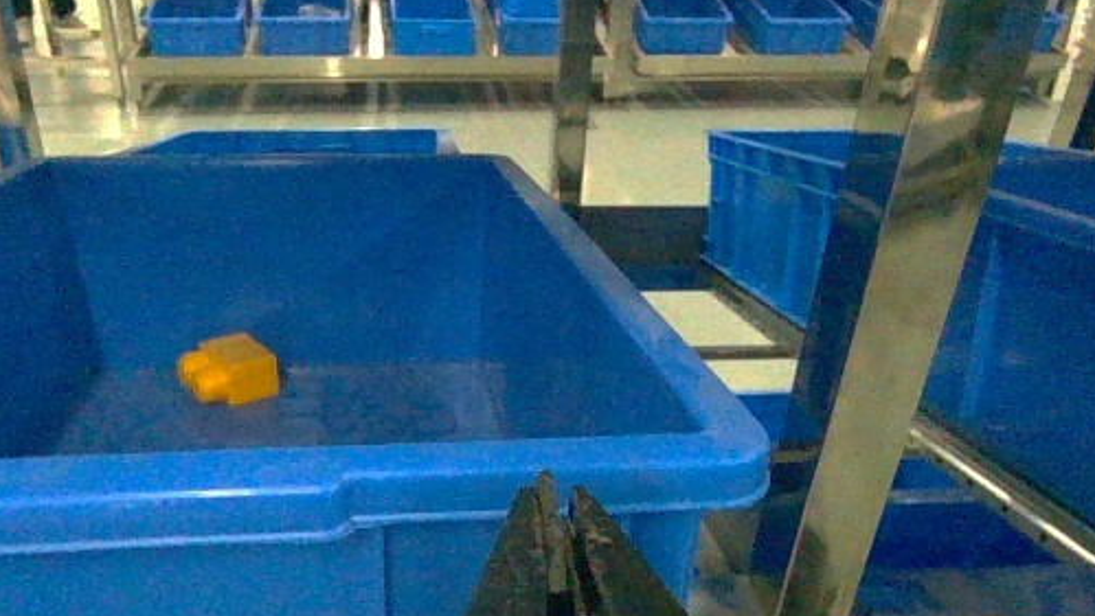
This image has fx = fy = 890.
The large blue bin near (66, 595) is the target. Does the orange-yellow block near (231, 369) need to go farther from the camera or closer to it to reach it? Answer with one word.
Closer.
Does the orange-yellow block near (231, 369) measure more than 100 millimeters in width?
No.
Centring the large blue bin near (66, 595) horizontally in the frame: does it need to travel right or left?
Right.
